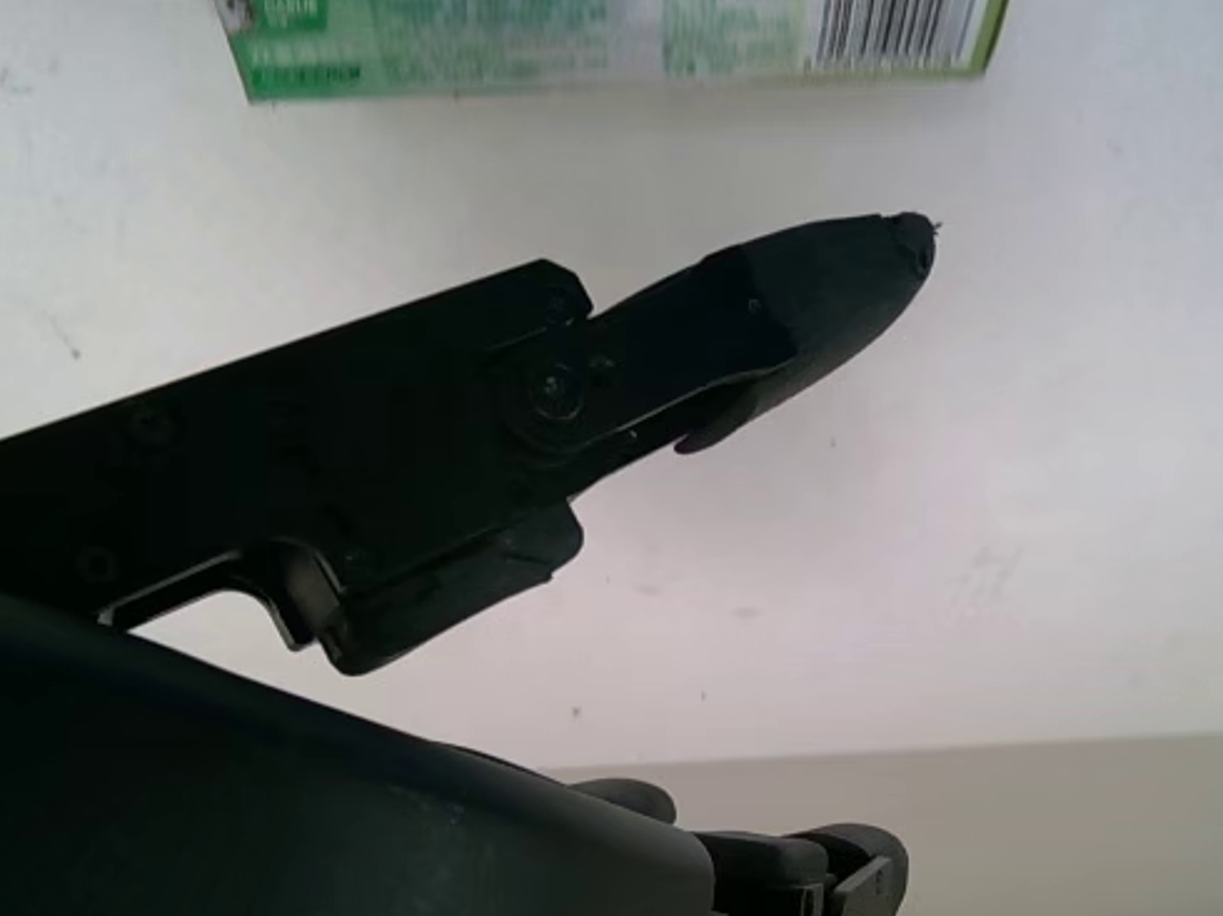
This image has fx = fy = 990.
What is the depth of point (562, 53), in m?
0.217
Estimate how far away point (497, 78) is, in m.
0.221
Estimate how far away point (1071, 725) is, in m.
0.589
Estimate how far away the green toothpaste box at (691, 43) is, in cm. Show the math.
Real span: about 17.0 cm
Endpoints: (230, 43), (994, 43)
Span in pixels = 994 - 230 = 764 px
Depth = focal length * real span / span in pixels = 990 * 17.0 / 764 = 22.0 cm
